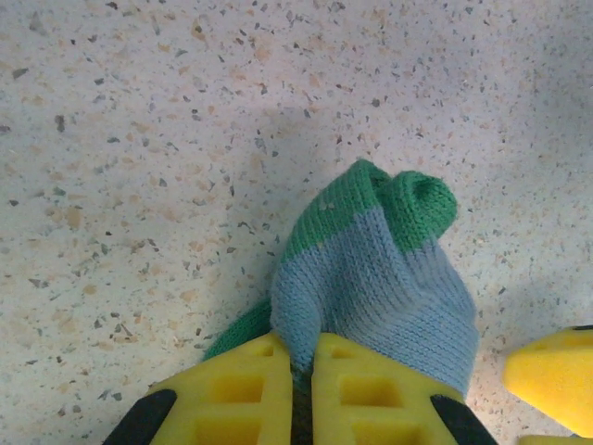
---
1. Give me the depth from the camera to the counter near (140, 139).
~0.102 meters
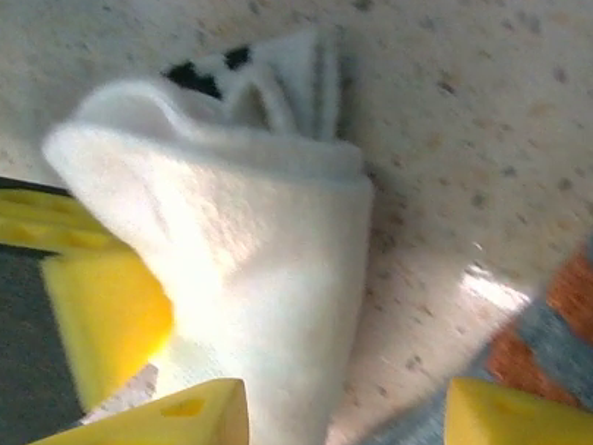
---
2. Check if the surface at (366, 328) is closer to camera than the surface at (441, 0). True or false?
False
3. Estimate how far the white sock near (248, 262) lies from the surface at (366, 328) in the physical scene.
~0.041 meters
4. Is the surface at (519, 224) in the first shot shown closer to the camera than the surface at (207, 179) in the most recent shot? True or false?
False
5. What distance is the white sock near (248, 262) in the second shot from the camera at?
~0.107 meters
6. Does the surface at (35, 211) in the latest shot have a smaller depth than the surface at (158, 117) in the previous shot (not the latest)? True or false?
False
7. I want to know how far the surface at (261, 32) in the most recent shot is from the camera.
~0.132 meters
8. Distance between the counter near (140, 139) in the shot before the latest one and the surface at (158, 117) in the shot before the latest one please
~0.008 meters
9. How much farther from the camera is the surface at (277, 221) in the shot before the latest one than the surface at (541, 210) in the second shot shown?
0.023 meters
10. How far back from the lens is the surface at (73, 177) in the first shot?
~0.095 meters
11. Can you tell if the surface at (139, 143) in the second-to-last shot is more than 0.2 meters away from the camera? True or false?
False
